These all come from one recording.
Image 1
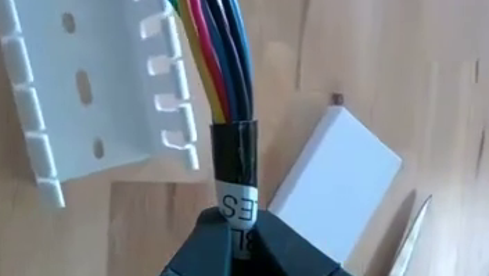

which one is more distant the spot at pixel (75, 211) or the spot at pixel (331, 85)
the spot at pixel (331, 85)
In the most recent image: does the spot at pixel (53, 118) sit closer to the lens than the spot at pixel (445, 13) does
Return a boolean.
true
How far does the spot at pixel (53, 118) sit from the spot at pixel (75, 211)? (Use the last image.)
0.040 m
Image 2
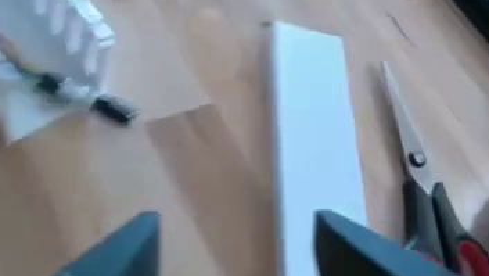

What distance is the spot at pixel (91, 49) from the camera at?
0.223 m
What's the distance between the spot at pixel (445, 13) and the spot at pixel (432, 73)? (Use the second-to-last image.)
0.035 m
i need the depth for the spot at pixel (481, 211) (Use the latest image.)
0.313 m
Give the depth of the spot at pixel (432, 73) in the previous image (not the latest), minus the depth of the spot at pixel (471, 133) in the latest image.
-0.077 m
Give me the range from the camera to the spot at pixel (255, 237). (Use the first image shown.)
0.089 m
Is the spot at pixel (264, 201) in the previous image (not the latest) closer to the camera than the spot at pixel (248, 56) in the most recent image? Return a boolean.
true
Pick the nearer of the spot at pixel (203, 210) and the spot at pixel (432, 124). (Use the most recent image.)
the spot at pixel (203, 210)
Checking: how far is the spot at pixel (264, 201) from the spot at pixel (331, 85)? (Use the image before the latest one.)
0.069 m
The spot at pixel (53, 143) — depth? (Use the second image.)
0.205 m
